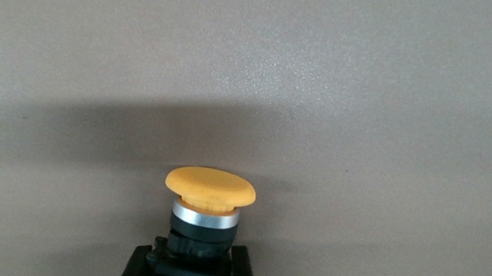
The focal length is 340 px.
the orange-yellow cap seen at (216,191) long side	4 centimetres.
